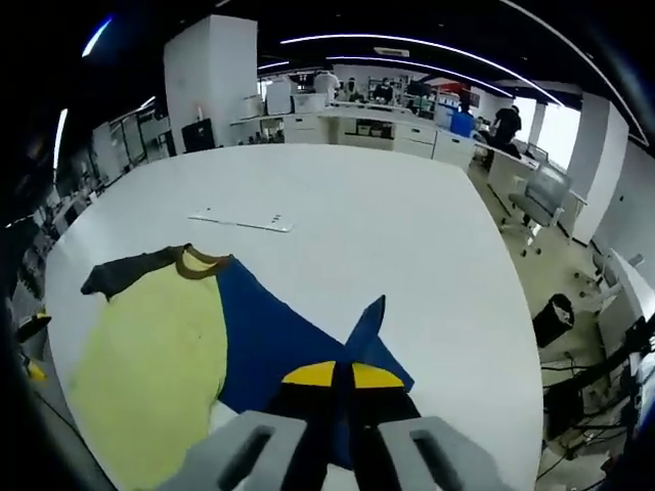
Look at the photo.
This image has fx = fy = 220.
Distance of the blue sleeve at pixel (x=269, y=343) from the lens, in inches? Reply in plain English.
Roughly 8.9 in.

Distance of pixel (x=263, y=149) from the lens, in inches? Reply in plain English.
Roughly 31.5 in.

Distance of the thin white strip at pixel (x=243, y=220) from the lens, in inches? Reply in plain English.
Roughly 16.2 in.

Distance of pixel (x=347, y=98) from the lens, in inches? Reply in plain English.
Roughly 160.8 in.

